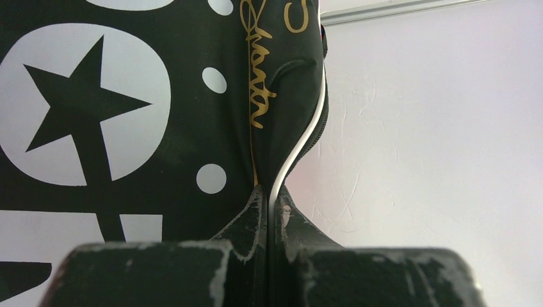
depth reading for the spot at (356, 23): 77 centimeters
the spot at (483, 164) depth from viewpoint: 71 centimeters
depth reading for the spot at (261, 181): 14 centimeters
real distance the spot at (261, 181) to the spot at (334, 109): 71 centimeters
